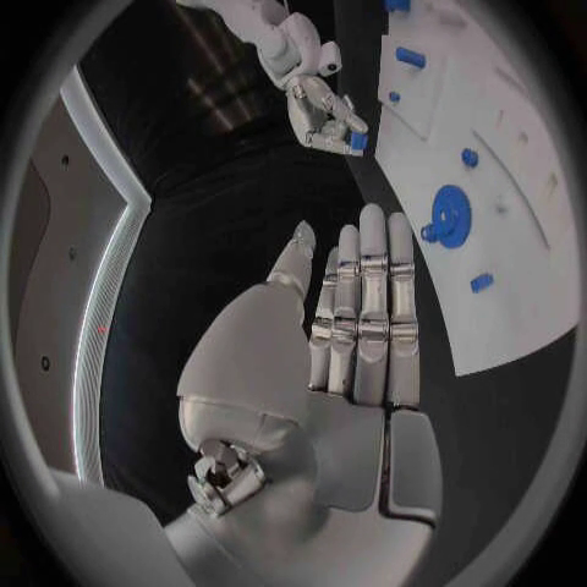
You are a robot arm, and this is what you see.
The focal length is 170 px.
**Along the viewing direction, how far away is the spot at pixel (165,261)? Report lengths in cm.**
84.5 centimetres

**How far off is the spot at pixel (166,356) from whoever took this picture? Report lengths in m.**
0.613 metres

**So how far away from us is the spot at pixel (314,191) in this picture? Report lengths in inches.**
35.7 inches

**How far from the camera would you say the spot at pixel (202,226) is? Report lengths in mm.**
911 millimetres

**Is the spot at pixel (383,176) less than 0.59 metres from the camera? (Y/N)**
Y

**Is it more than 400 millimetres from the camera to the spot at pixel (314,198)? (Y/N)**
Y

